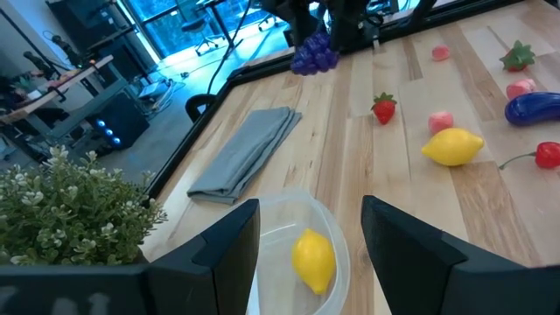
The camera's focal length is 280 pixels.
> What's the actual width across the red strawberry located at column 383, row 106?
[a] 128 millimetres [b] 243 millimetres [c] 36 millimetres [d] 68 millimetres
c
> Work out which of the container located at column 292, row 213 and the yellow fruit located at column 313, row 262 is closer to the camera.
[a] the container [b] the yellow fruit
b
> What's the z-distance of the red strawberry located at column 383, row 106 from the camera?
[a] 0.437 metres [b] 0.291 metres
a
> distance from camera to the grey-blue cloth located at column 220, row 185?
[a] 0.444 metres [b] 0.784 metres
a
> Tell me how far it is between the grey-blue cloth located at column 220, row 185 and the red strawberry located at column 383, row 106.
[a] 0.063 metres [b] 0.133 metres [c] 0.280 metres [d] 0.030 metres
c
